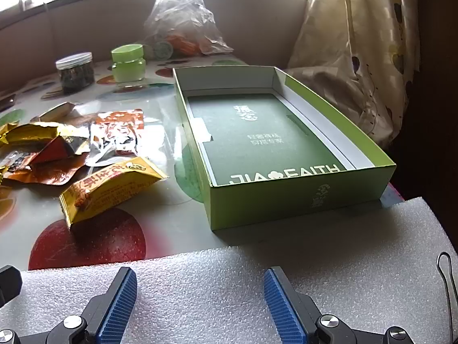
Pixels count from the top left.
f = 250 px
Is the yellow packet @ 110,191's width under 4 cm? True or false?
true

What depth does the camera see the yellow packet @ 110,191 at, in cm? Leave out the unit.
16

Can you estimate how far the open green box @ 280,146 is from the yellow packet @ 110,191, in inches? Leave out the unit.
6

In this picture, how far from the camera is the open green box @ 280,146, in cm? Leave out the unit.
22

